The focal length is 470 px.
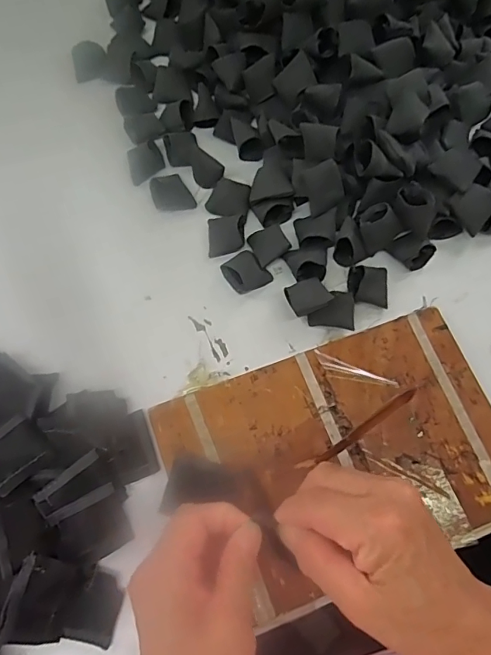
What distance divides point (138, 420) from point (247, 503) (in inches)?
4.44

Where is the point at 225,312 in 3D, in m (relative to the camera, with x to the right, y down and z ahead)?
(-0.018, -0.015, 0.439)

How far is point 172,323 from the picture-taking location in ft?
1.420

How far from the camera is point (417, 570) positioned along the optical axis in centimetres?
20.9

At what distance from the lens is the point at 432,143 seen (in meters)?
0.481

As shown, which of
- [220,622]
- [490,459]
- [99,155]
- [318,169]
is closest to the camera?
[220,622]

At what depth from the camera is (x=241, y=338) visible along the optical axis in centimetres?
43.1

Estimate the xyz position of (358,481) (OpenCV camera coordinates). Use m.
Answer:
(0.058, 0.079, 0.241)

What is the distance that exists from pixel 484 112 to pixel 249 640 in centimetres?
52.1

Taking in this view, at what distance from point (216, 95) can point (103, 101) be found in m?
0.146

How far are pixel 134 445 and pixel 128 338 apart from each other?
0.097 meters

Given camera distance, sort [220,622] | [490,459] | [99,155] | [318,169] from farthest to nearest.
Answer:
[99,155]
[318,169]
[490,459]
[220,622]

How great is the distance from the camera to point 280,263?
453 mm

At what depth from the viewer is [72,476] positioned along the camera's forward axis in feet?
1.185

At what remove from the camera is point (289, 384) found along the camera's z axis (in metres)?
0.400

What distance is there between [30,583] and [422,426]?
31.9 centimetres

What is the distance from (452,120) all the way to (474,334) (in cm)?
22.6

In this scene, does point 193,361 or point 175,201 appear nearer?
point 193,361

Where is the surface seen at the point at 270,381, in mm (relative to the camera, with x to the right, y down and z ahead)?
(21, 46, 402)

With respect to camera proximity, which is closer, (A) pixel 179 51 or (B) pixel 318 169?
(B) pixel 318 169

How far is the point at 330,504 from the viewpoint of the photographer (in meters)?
0.233

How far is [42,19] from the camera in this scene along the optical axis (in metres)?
0.576

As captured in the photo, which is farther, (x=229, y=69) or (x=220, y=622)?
(x=229, y=69)
